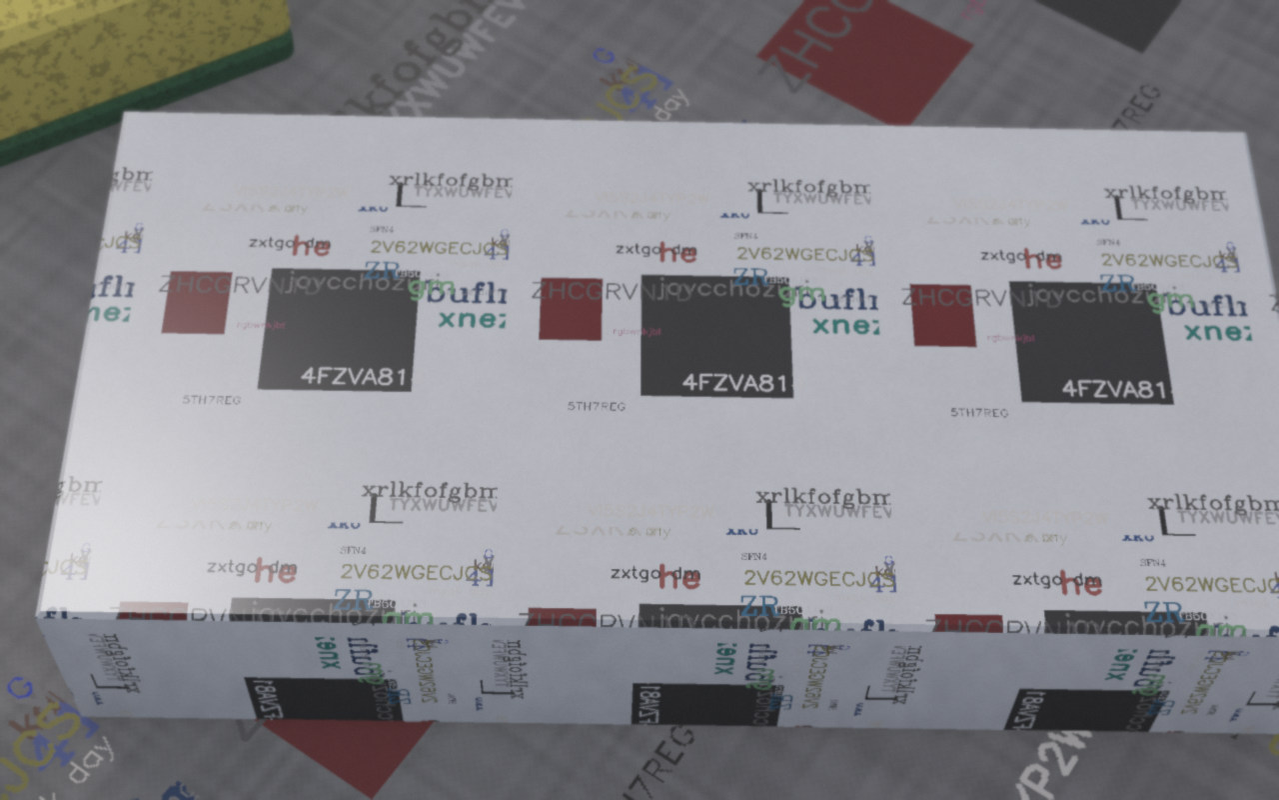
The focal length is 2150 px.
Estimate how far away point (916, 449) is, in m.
0.324
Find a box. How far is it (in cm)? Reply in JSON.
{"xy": [673, 427], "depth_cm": 32.5}
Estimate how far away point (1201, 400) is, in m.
0.329
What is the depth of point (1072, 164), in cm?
35.4
